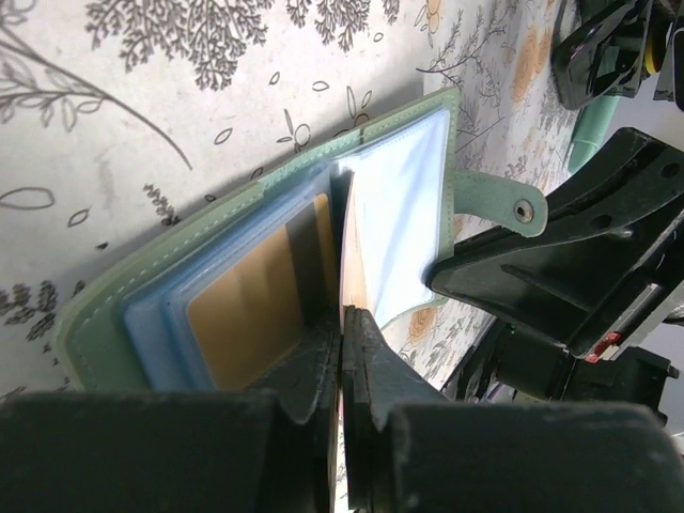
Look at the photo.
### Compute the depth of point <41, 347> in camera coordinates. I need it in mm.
approximately 86 mm

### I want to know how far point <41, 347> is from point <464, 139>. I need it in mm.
approximately 212 mm

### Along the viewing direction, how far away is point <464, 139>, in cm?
approximately 24.1 cm

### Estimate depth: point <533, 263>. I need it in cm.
approximately 21.2 cm

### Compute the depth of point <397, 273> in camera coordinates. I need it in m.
approximately 0.196 m

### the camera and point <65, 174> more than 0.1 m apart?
no

